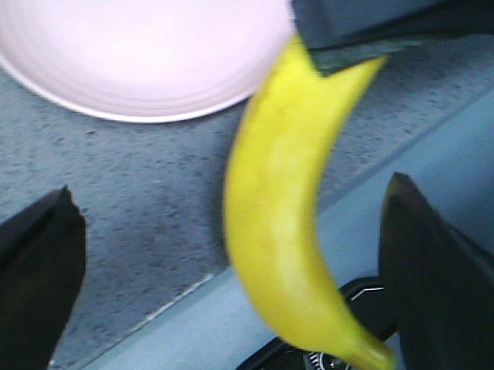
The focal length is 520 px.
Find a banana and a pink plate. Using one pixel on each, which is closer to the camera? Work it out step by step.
Banana: pixel (293, 120), depth ≈ 20.8 cm
Pink plate: pixel (132, 2), depth ≈ 30.7 cm
Compare the depths: 20.8 < 30.7
Closer to the camera: banana
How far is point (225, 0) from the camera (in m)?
0.314
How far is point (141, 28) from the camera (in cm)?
30.2
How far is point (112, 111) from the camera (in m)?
0.266
